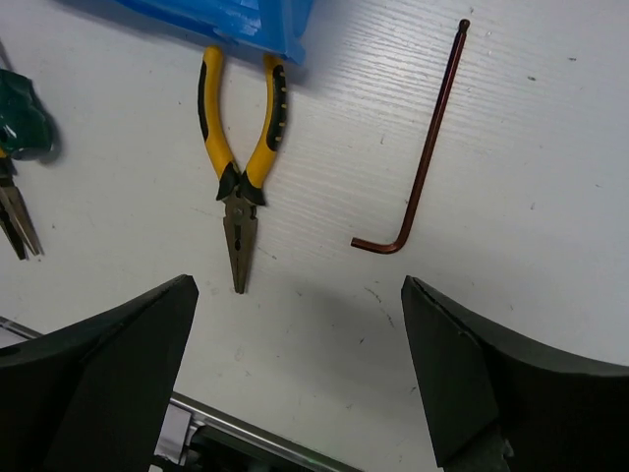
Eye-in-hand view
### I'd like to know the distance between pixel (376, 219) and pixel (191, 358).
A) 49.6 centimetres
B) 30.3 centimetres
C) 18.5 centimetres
C) 18.5 centimetres

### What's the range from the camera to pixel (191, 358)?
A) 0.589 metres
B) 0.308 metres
B) 0.308 metres

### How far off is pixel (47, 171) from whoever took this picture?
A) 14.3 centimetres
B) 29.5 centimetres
B) 29.5 centimetres

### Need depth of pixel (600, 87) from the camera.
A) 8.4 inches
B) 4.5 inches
A) 8.4 inches

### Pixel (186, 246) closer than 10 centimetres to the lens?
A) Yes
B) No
B) No

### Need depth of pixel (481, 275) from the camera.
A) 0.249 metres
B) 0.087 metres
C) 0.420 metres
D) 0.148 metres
A) 0.249 metres

